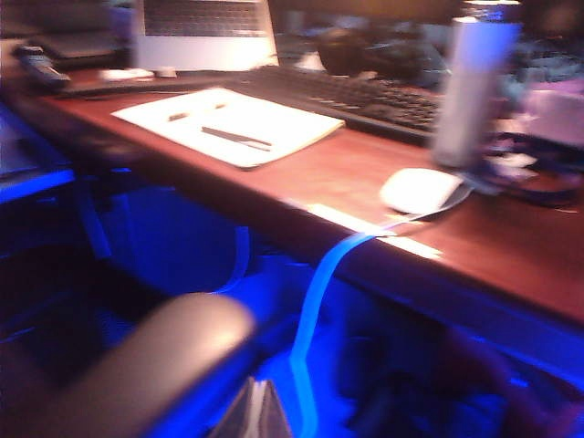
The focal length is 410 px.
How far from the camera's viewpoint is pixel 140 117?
0.659 metres

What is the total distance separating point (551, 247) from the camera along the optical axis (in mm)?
404

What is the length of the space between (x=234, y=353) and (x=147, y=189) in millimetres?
863

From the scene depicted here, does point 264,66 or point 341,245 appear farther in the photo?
point 264,66

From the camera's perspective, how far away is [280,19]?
1099mm

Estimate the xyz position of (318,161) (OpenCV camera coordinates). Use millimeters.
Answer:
(26, -81, 564)

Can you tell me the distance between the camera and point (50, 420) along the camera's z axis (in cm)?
28.2

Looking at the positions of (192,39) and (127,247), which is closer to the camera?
(192,39)

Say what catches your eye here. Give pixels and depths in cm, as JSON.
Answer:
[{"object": "stool", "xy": [156, 366], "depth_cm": 32.2}]

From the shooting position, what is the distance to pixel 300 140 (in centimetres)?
59.7

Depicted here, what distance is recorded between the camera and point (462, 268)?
37.2cm

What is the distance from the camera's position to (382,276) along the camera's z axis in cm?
42.5

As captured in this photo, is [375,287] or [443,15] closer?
[375,287]

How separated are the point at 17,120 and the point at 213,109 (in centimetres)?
52.9

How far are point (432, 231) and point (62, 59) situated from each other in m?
0.886

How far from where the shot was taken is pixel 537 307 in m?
0.337

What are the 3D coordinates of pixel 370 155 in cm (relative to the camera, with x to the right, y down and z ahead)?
(9.9, -9.1, 58.6)

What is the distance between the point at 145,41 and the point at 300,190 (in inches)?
25.13
